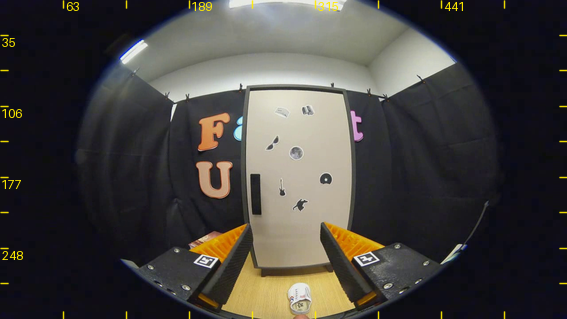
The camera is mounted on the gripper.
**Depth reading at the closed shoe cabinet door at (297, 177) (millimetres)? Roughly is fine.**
444 mm

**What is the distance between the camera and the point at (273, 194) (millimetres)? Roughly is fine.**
440 mm

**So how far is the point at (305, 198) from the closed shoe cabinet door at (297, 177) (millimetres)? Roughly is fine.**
82 mm

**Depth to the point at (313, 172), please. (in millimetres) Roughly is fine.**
445 mm

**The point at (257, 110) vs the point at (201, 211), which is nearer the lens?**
the point at (257, 110)

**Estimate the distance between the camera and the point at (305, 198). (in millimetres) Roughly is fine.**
443 mm

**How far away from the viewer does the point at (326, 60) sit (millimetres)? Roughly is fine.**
1342 mm

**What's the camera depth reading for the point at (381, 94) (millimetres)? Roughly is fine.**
1030 mm

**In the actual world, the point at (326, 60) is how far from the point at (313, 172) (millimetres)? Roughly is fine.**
1851 mm

